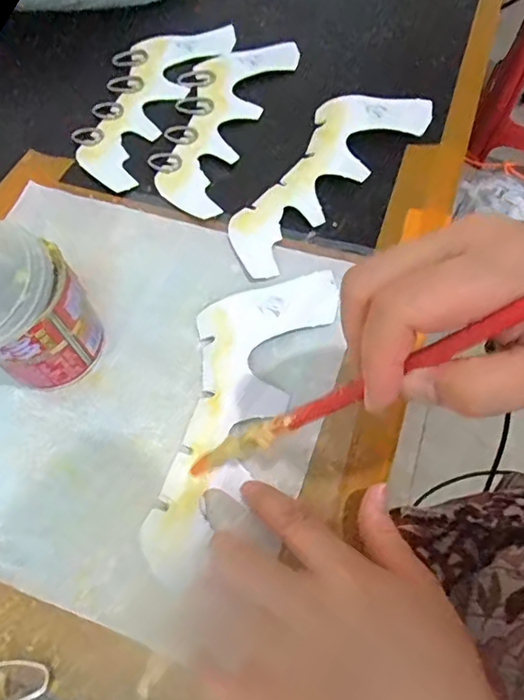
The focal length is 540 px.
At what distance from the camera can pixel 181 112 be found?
0.465 meters

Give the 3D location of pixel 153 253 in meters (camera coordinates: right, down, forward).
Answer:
(-0.077, -0.069, 0.384)

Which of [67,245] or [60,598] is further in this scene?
[67,245]

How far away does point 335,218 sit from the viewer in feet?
1.301

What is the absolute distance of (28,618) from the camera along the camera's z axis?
10.77 inches

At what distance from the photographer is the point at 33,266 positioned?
0.270 meters

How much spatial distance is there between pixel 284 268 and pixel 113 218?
138 mm

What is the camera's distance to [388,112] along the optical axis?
1.467 feet

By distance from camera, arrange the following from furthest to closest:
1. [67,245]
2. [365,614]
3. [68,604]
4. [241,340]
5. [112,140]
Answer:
[112,140] → [67,245] → [241,340] → [68,604] → [365,614]

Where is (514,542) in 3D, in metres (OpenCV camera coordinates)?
(0.181, 0.138, 0.386)

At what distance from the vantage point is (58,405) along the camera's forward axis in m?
0.331

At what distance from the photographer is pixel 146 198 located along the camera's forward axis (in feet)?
1.365

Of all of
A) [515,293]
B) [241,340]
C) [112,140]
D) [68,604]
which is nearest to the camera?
[515,293]

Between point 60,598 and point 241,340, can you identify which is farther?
point 241,340

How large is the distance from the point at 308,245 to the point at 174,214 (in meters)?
0.105

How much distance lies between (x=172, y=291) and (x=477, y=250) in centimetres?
23.1

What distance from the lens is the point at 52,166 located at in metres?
0.435

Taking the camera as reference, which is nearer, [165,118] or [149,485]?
[149,485]

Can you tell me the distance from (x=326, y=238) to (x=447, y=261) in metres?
0.218

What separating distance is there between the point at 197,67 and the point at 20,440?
370 mm

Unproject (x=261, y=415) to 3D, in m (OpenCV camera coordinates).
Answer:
(0.000, 0.038, 0.318)

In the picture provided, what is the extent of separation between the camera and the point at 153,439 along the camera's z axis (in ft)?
1.036

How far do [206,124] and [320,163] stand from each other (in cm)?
10.9
